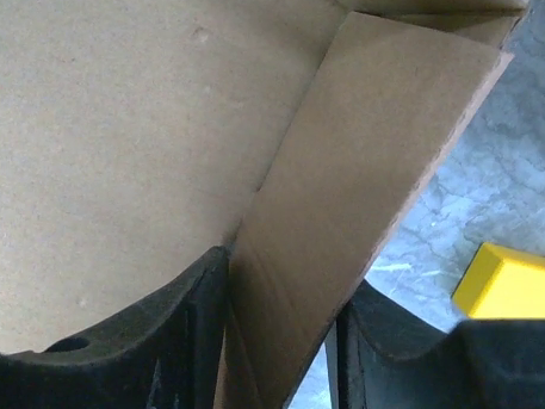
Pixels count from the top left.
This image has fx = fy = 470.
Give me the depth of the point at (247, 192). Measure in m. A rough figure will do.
0.15 m
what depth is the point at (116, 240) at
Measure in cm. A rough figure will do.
14 cm
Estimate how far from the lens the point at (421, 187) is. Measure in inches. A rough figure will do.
3 in
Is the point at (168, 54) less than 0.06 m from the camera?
no
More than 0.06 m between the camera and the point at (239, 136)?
yes
